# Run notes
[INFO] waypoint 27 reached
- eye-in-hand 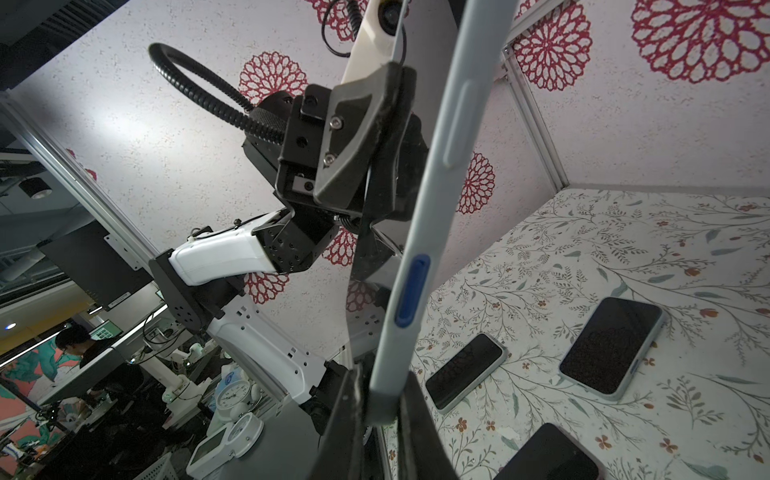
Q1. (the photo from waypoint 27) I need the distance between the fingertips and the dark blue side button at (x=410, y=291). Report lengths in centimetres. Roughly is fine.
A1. 4

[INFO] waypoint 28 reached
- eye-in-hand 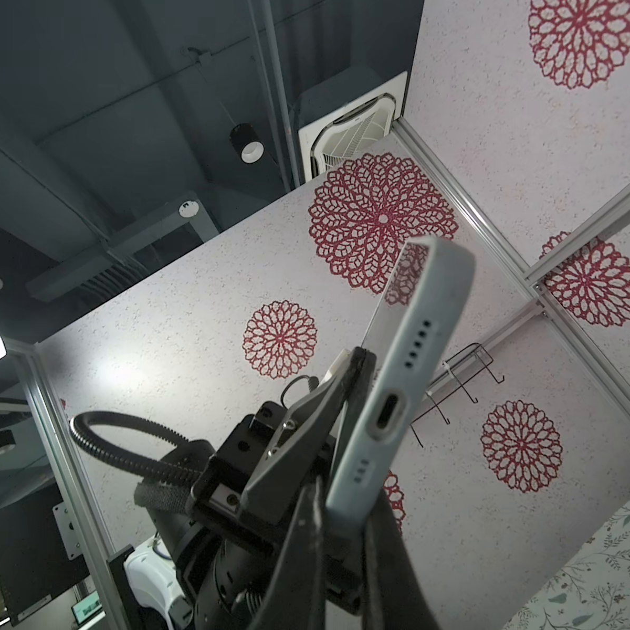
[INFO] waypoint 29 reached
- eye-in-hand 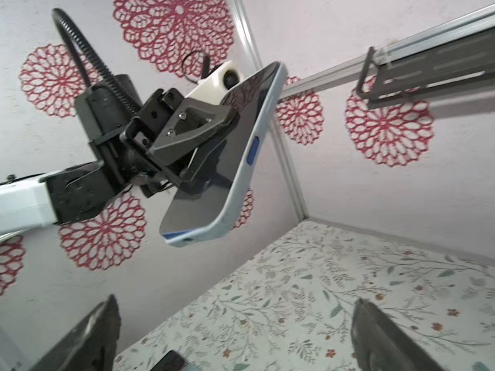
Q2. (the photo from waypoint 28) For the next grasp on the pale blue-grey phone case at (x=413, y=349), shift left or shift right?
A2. right

